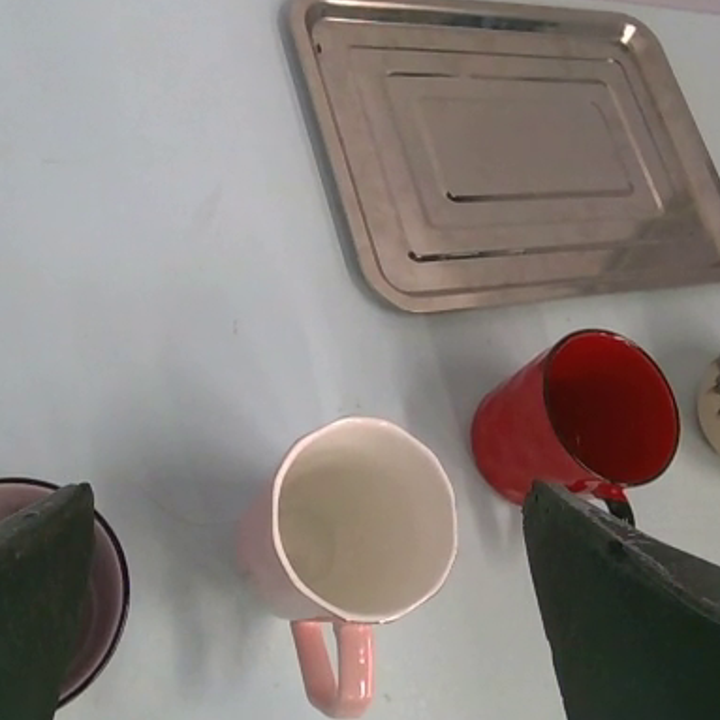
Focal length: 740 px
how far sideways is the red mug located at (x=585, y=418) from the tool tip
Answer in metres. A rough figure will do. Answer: About 0.17 metres to the right, I think.
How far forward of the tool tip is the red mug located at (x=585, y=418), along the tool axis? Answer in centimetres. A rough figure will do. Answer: Roughly 21 centimetres.
